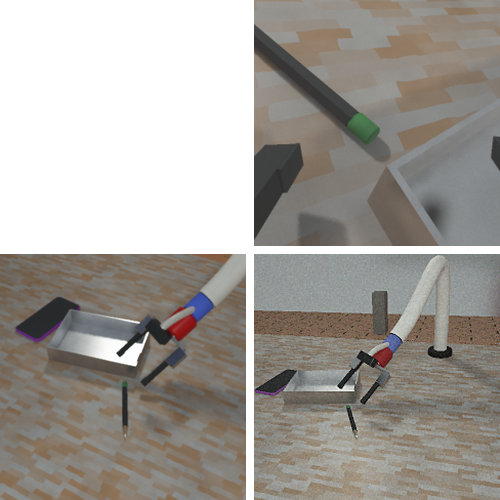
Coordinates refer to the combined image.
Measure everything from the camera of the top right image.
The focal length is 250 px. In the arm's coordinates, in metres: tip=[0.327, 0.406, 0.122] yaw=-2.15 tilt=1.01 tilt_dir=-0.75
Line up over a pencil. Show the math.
Pencil: at (299, 73)
Spot straight below the gripper: (381, 178)
Error right in the picture: about -0.045 m
Error up in the picture: about 0.046 m
Picture right, in the arm's axes = (cos(yaw), sin(yaw)) = (cos(-2.15), sin(-2.15)) = (-0.547, -0.837)
Picture up, in the arm's axes = (-sin(yaw), cos(yaw)) = (0.837, -0.547)
Move = error right * picture right + error up * picture up = -0.045 * (-0.547, -0.837) + 0.046 * (0.837, -0.547) = (0.063, 0.013) m
Goal = tip + move = (0.327, 0.406) + (0.063, 0.013) = (0.390, 0.419) m
Distance to move = sqrt(0.063^2 + 0.013^2) = 0.064 m
Lined up before moving (within 0.02 m)? 0.064 >= 0.02, so no
